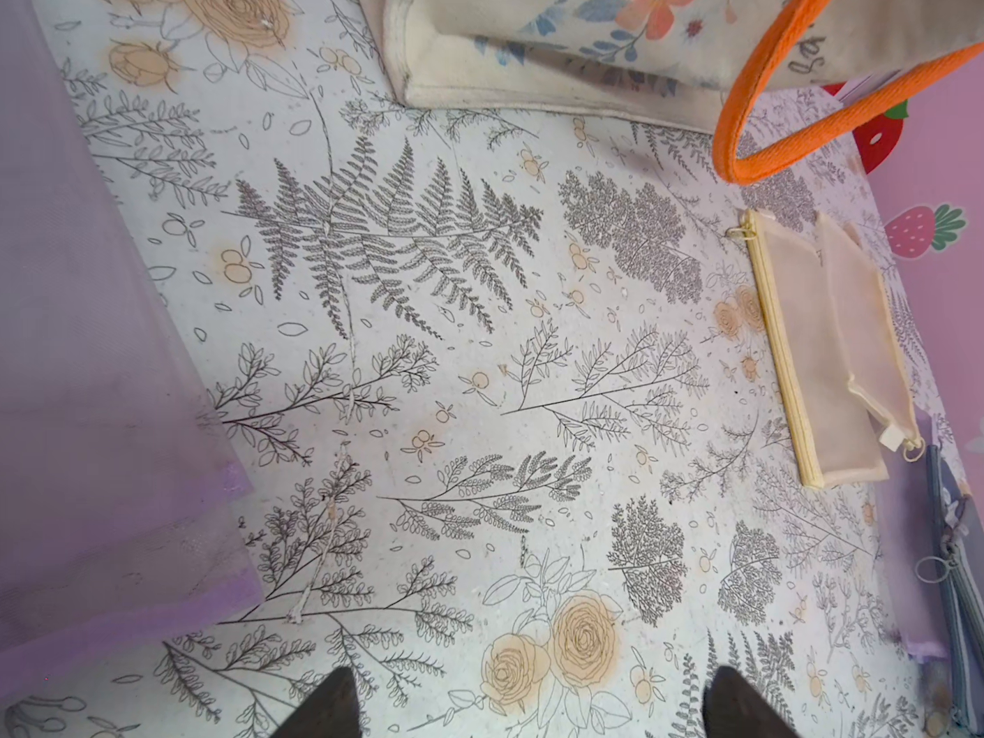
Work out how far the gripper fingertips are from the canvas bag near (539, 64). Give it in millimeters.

332 mm.

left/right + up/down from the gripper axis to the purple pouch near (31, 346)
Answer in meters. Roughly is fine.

It's 0.16 m to the left and 0.04 m up in the gripper's frame.

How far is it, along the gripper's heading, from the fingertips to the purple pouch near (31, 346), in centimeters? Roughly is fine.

About 8 cm.

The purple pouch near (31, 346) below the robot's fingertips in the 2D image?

No.

